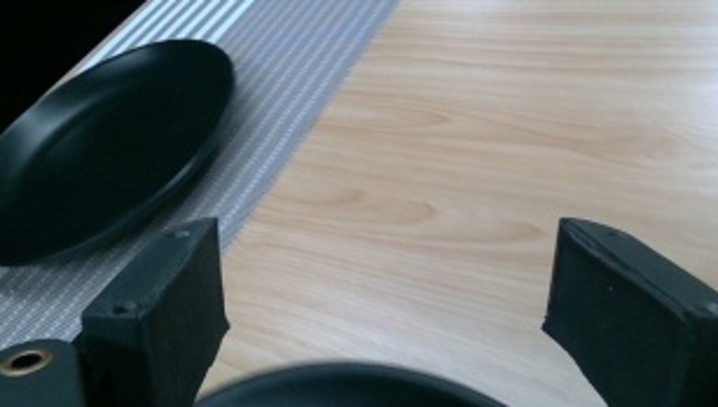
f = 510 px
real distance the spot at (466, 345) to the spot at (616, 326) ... 12.6 cm
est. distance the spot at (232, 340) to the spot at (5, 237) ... 19.1 cm
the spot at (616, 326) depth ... 8.0 cm
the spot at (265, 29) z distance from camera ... 42.1 cm
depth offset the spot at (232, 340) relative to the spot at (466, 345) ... 3.3 cm
